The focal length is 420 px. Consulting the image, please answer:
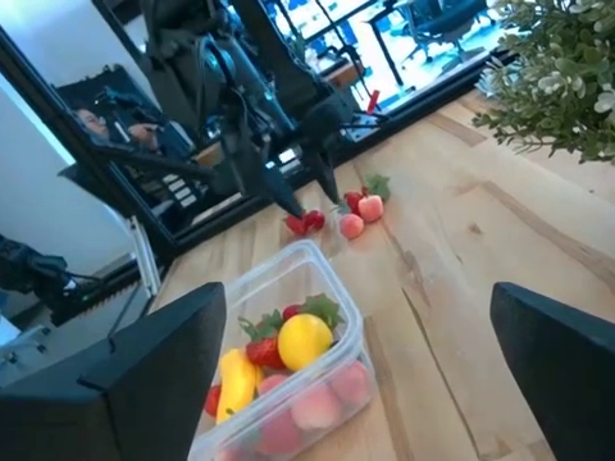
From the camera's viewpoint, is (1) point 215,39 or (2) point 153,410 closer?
(2) point 153,410

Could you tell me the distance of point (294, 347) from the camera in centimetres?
31.7

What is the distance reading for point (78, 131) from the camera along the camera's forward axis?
0.686 metres

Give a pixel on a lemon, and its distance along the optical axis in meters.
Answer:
(303, 339), 0.318 meters

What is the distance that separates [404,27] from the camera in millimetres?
3404

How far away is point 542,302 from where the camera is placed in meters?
0.088

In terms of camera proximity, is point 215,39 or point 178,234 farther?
point 178,234

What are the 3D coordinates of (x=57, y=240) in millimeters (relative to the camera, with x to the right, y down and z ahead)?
(-2136, 82, 3660)

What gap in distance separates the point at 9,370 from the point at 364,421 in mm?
3933

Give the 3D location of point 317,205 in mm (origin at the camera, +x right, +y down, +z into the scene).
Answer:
(16, -38, 624)

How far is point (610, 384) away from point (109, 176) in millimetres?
755

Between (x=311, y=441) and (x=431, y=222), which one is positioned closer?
(x=311, y=441)

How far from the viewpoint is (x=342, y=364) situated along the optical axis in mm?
255

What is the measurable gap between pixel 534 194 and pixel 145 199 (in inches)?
24.83

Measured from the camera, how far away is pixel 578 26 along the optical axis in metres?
0.196

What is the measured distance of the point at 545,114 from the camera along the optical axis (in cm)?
21.3

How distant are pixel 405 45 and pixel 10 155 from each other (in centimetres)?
332.8

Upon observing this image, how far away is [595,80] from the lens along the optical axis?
7.21 inches
